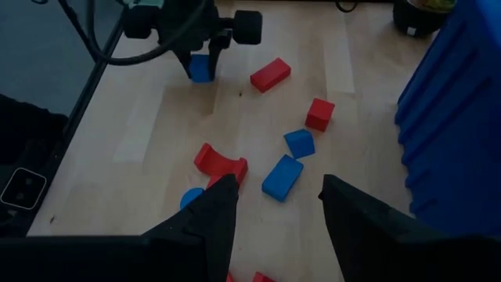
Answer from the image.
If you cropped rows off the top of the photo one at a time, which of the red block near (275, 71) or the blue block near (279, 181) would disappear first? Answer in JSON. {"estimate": "the red block"}
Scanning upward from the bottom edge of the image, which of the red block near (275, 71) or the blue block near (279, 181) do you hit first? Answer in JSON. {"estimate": "the blue block"}
